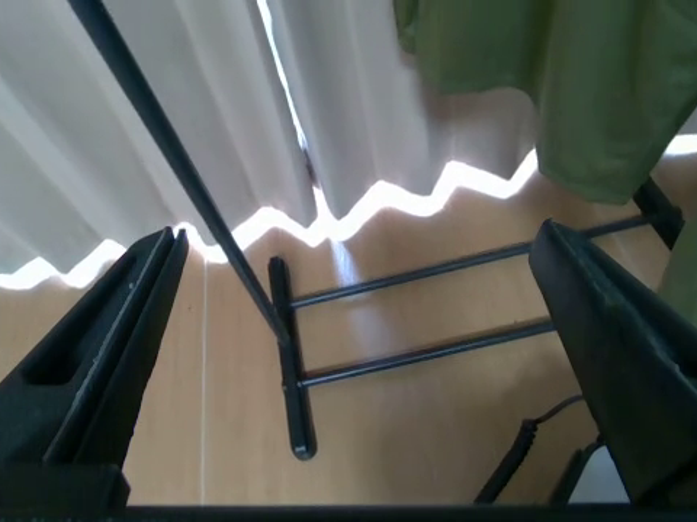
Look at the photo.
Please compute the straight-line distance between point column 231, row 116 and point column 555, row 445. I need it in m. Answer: 0.695 meters
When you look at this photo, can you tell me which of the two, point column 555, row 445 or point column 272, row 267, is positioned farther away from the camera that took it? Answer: point column 272, row 267
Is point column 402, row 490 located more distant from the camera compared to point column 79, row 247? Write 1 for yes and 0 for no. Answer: 0
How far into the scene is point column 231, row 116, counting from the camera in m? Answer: 0.729 meters
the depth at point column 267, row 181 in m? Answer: 0.839 meters
